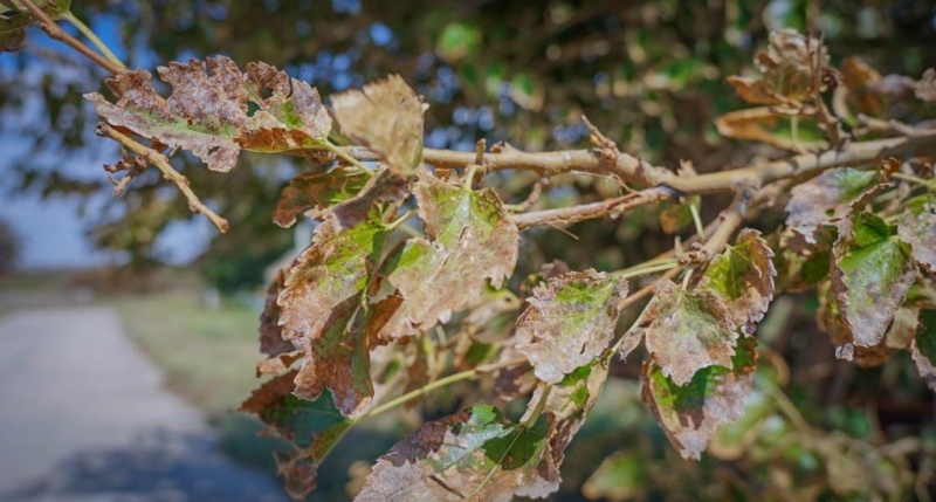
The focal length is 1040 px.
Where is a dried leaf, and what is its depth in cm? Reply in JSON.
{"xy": [218, 110], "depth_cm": 31.4}
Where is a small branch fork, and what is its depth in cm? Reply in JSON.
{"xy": [166, 173], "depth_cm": 31.7}
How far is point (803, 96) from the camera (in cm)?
41.8
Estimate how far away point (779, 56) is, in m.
0.413
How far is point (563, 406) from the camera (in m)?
0.336
